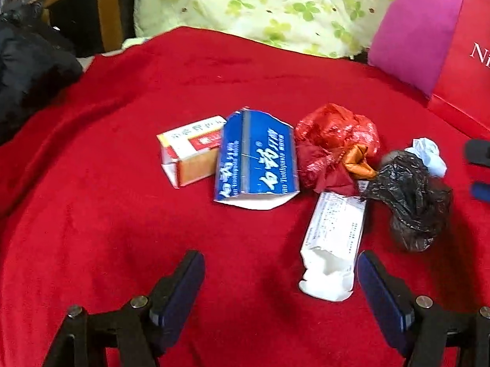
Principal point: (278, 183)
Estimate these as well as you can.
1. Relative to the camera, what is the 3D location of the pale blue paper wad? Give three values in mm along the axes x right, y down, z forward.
191, -46, 261
